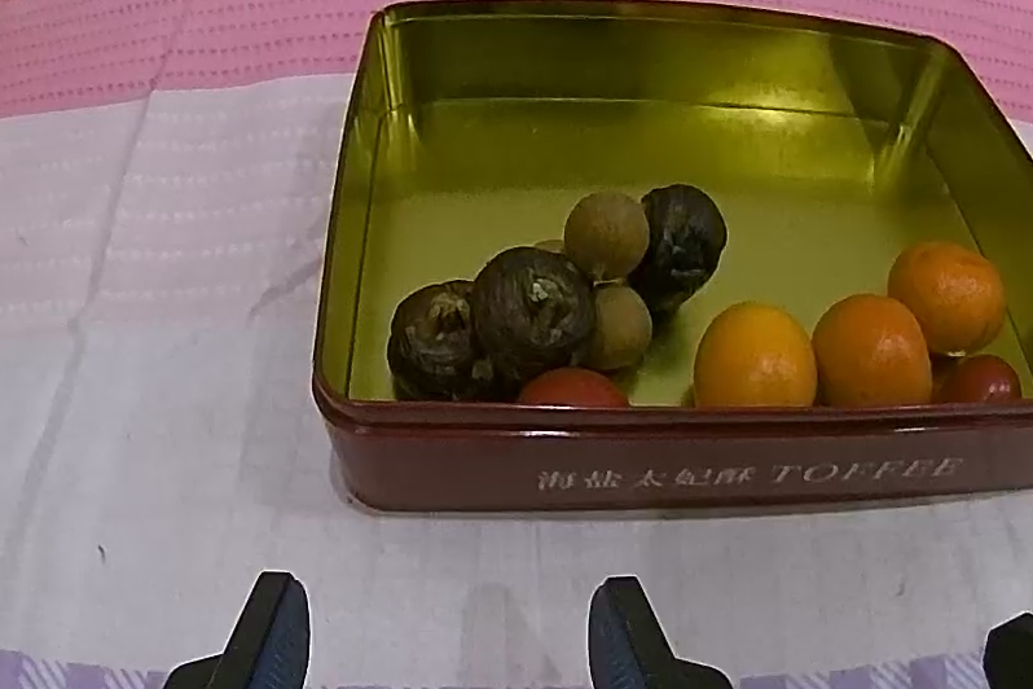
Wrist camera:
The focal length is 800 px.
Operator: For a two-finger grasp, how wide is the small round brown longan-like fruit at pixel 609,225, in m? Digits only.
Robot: 0.024
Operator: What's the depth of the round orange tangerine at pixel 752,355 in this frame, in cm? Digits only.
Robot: 20.0
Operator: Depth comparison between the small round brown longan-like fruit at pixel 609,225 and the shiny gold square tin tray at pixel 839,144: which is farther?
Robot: shiny gold square tin tray
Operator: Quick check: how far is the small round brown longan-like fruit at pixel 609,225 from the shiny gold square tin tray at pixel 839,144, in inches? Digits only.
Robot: 5.8
